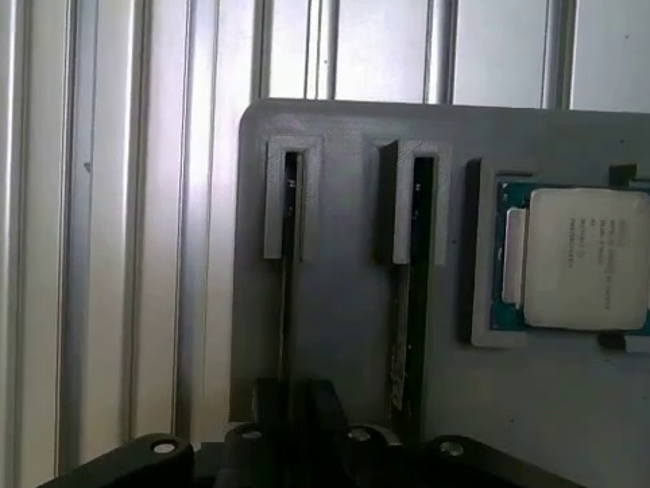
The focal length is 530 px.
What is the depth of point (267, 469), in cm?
9.3
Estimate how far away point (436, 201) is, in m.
0.146
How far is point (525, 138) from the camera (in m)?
0.169
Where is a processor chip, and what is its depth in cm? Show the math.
Pixel: (588, 246)
Opposite edges: (583, 330), (593, 188)
Size in the image = √((593 - 583)² + (330 - 188)²) = 142 px
Real size ≈ 4.2 cm
Depth = focal length × real size / size in the image = 530 × 4.2 / 142 = 15.7 cm
